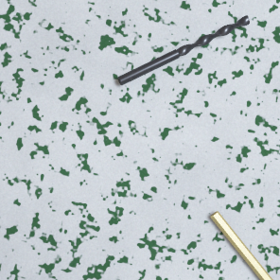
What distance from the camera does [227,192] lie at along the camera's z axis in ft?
0.707

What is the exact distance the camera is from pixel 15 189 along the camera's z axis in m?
0.207

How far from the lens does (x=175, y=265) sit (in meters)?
0.209

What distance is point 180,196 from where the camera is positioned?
21.3 centimetres
